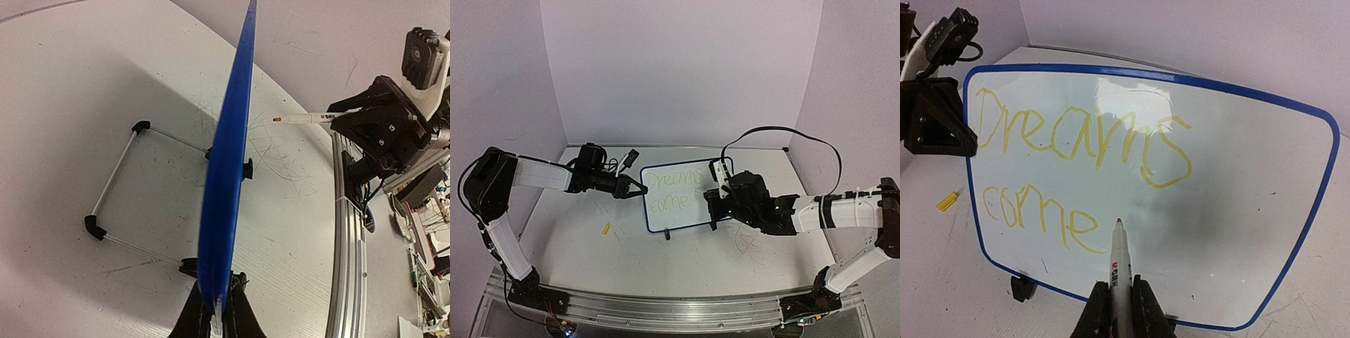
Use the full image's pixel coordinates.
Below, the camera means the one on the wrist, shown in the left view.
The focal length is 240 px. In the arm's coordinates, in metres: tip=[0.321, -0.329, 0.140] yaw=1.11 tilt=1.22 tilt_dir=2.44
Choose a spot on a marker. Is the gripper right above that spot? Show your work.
Marker: at (305, 118)
Where the gripper would land: (137, 306)
Offset right in the picture ~ 0.082 m
Offset up in the picture ~ 0.146 m
Picture right, in the arm's axes = (cos(yaw), sin(yaw)) = (cos(1.11), sin(1.11)) = (0.445, 0.896)
Picture up, in the arm's axes = (-sin(yaw), cos(yaw)) = (-0.896, 0.445)
Move = offset right * picture right + offset up * picture up = 0.082 * (0.445, 0.896) + 0.146 * (-0.896, 0.445) = (-0.094, 0.138) m
New position = tip + move = (0.321, -0.329) + (-0.094, 0.138) = (0.227, -0.191) m
Length of the move = sqrt((-0.094)**2 + 0.138**2) = 0.167 m
Lined up (within 0.02 m)? 0.167 >= 0.02, so no
